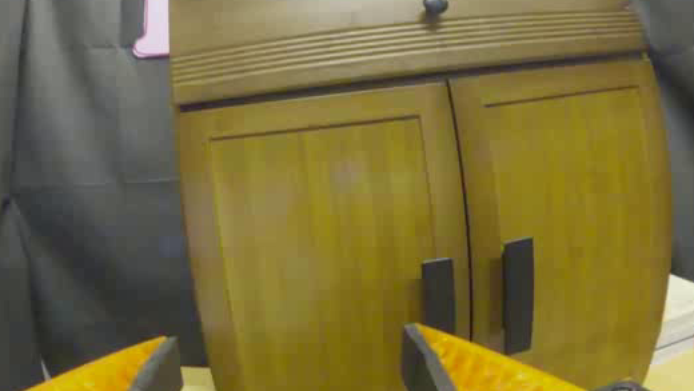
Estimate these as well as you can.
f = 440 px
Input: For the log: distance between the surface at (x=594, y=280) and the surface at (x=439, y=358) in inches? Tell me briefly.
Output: ~15.5 inches
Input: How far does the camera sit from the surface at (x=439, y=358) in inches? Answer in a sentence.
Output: I'd estimate 5.3 inches.
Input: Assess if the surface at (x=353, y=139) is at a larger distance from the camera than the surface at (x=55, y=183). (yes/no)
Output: No
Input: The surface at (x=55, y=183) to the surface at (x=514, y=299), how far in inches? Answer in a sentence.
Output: It's about 37.8 inches.
